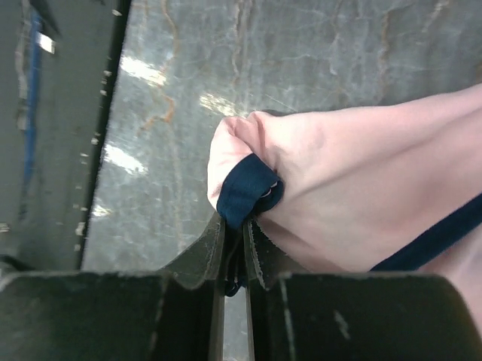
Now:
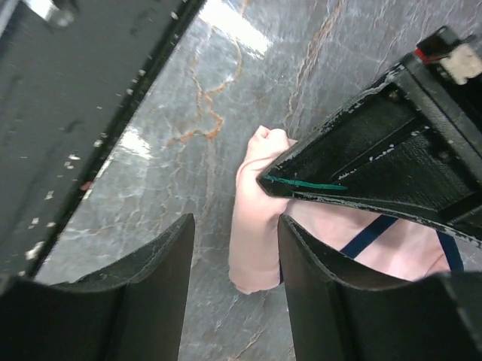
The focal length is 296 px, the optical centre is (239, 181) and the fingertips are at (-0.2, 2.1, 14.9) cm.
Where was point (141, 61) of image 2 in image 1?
[104, 62]
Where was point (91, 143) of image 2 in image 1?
[90, 141]
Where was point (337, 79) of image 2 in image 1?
[286, 13]
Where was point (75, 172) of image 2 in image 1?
[87, 167]
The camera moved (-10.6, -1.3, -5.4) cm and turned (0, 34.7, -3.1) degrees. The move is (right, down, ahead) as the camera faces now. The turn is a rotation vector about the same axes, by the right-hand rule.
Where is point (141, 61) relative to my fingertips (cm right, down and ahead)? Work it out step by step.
Match in image 1: (104, 62)
Lens distortion: small
Without the rotation = (104, 62) rotated by (0, -34.7, 3.1) degrees = (-241, -48)
Disparity in x = -241 - 141 = -382 px
Pixels from centre = -241 - 239 = -480 px
Depth = (focal length * move right - pixels from centre * move ahead) / disparity = (296 * (-10.6) - (-480) * (-5.4)) / (-382) = (-3137.6 - 2592) / (-382) = -5729.6 / (-382) = 15.0 cm
Right of the camera = (x - centre x) * depth / focal length = (141 - 239) * 15.0 / 296 = -5.0 cm
Down from the camera = (y - centre y) * depth / focal length = (61 - 181) * 15.0 / 296 = -6.1 cm
Offset = (right, down, depth) - fingertips = (-5.0, -6.1, 15.0) - (-0.2, 2.1, 14.9) = (-4.8, -8.2, 0.1) cm
If I closed now, would that point be between the fingertips? no
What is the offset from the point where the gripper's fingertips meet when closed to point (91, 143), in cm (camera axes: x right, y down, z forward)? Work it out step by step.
Match in image 1: (90, 141)
Lens distortion: small
Without the rotation = (90, 141) rotated by (0, -34.7, 3.1) degrees = (-298, 84)
Disparity in x = -298 - 91 = -389 px
Pixels from centre = -298 - 239 = -537 px
Depth = (focal length * move right - pixels from centre * move ahead) / disparity = (296 * (-10.6) - (-537) * (-5.4)) / (-389) = (-3137.6 - 2899.8) / (-389) = -6037.4 / (-389) = 15.5 cm
Right of the camera = (x - centre x) * depth / focal length = (91 - 239) * 15.5 / 296 = -7.8 cm
Down from the camera = (y - centre y) * depth / focal length = (143 - 181) * 15.5 / 296 = -2.0 cm
Offset = (right, down, depth) - fingertips = (-7.8, -2.0, 15.5) - (-0.2, 2.1, 14.9) = (-7.6, -4.1, 0.6) cm
If I closed now, would that point be between the fingertips? no
